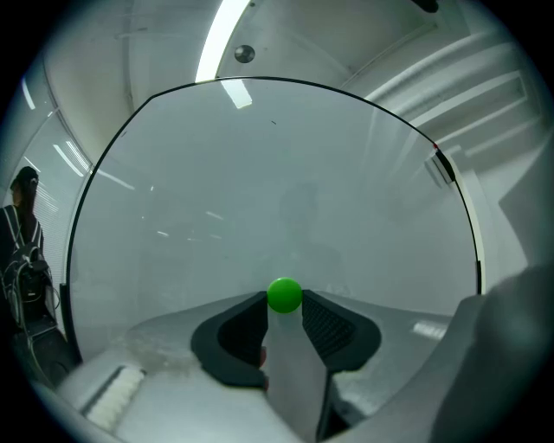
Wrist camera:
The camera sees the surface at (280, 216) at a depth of 129 millimetres.
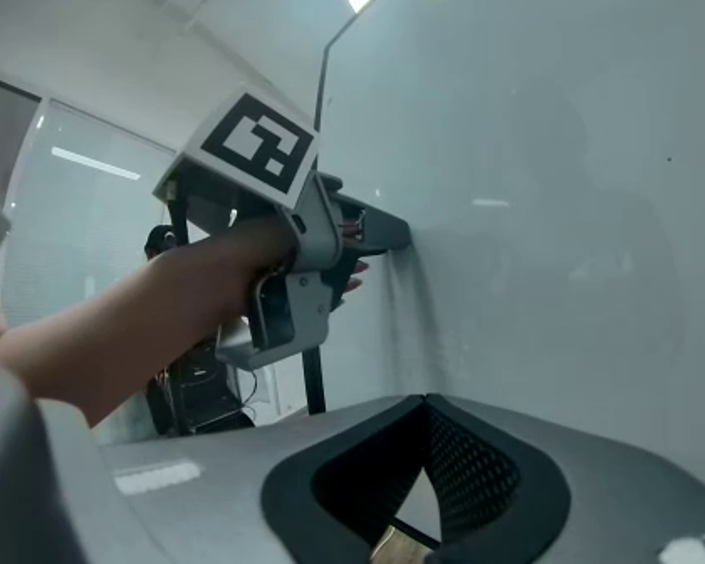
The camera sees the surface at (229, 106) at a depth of 117 millimetres.
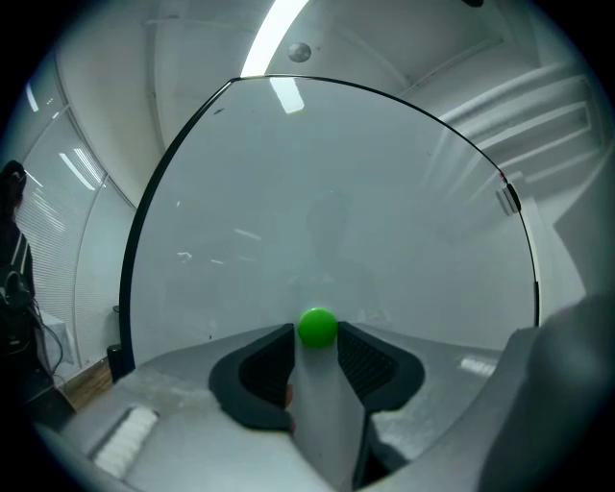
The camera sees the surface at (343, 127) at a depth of 172 millimetres.
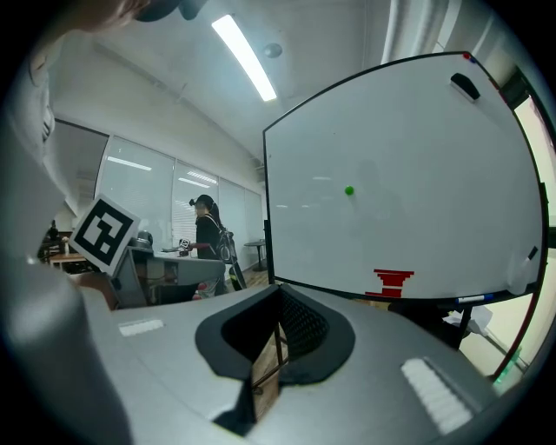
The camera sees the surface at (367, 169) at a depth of 347 millimetres.
